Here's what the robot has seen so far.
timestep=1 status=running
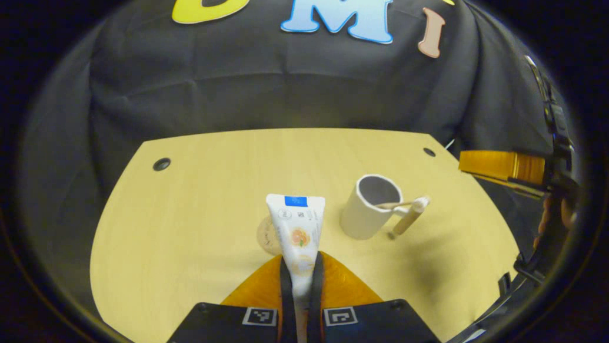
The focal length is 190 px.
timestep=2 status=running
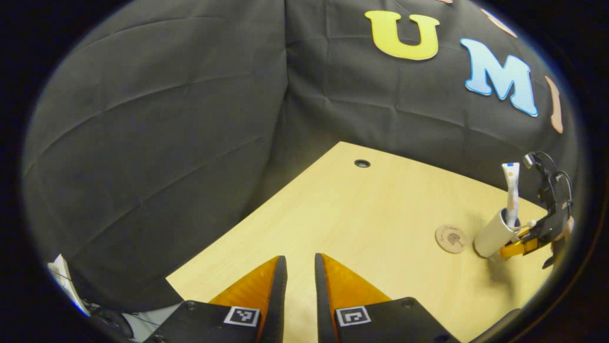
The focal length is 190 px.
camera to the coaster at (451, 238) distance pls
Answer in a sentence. The coaster at (451, 238) has a depth from the camera of 30.8 cm.
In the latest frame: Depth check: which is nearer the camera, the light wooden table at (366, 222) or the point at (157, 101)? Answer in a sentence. The nearer to the camera, of the light wooden table at (366, 222) and the point at (157, 101), is the light wooden table at (366, 222).
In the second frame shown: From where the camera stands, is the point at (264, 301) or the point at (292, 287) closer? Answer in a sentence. Checking the point at (264, 301) against the point at (292, 287), the one with less depth is the point at (264, 301).
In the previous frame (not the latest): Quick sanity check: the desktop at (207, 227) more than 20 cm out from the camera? yes
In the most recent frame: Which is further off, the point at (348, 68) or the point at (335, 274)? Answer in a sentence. Of the point at (348, 68) and the point at (335, 274), the more remote from the camera is the point at (348, 68).
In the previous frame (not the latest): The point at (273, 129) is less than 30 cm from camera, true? no
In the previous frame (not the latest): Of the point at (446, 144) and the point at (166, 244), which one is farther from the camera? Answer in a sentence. For the point at (166, 244) versus the point at (446, 144), the deeper object is the point at (446, 144).
